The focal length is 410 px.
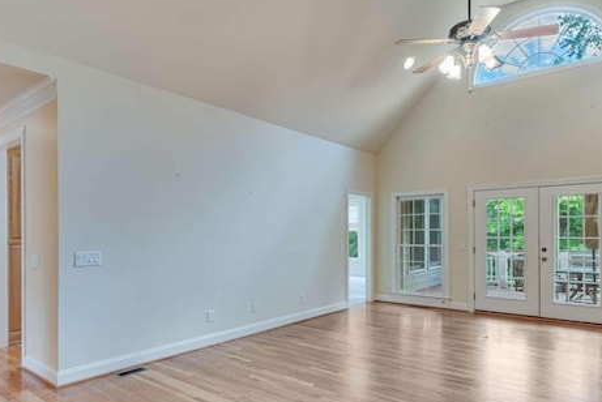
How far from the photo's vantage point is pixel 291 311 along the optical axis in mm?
5735

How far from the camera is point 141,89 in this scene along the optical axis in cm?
416

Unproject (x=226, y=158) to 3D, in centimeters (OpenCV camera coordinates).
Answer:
(-88, -50, 494)

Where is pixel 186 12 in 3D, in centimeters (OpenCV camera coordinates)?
(-97, -160, 360)

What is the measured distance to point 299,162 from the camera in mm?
5993

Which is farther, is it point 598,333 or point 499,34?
point 598,333

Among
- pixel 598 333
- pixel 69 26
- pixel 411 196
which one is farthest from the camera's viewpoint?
pixel 411 196

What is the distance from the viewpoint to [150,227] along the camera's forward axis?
4.15 m

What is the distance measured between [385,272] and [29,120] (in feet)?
18.7

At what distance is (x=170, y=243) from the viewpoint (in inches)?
170

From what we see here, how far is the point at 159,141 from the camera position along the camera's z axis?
4.27 metres

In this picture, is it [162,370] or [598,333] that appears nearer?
[162,370]

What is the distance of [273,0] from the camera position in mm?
3835

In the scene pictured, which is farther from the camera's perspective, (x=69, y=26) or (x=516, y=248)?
(x=516, y=248)

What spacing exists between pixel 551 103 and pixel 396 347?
4.23 meters

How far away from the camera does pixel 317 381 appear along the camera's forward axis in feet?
11.3

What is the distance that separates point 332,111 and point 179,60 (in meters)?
2.46

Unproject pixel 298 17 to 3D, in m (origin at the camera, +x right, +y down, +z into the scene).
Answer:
(-0.02, -1.82, 4.16)

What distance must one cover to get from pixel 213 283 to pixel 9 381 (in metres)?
1.99

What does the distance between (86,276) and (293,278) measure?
2.82 meters

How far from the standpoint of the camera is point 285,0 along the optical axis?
153 inches

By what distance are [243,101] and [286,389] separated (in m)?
3.25

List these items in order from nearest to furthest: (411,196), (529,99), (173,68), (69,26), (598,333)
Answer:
(69,26)
(173,68)
(598,333)
(529,99)
(411,196)
